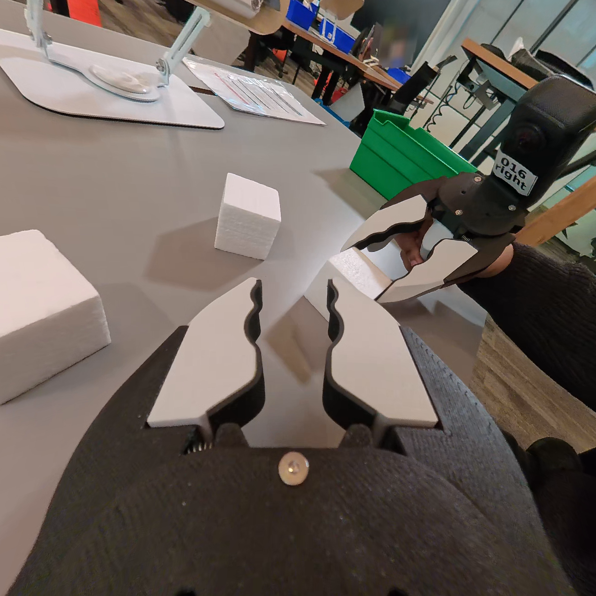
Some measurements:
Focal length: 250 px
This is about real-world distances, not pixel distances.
1. Calculate the distance from point (186, 416) to point (550, 285). Roughly is fine. Reply in plain English.
Roughly 36 centimeters in a straight line.
2. In three-dimensional space, how far apart are point (316, 222) and point (595, 451)? Roughly is fine. Reply in plain English.
Roughly 40 centimeters in a straight line.
3. How far is point (316, 222) from where the picture was taken? Roughly is fine. Reply in plain English.
Estimated at 33 centimeters.
4. Identify the one closer to the camera: point (186, 416) or point (595, 451). Reply in plain English.
The closer one is point (186, 416).
